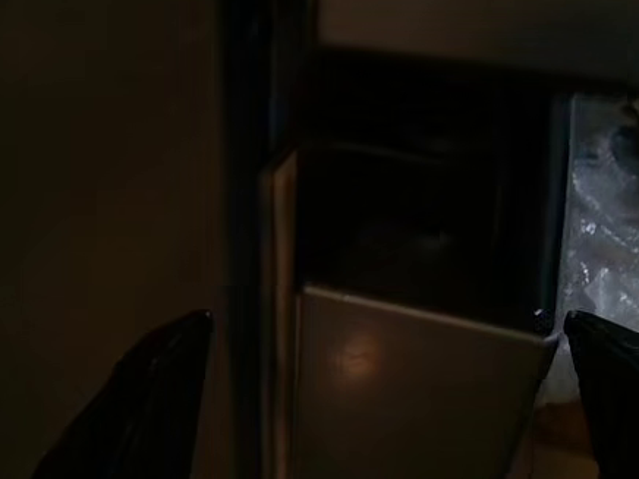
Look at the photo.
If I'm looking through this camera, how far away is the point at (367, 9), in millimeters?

64 millimeters

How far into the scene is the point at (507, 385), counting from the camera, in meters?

0.093 meters

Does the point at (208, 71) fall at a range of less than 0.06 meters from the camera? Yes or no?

no

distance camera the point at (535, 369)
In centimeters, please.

8.9 centimeters

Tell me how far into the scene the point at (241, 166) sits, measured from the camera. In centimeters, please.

9.5 centimeters

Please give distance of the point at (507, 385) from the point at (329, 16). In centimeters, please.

6.4 centimeters

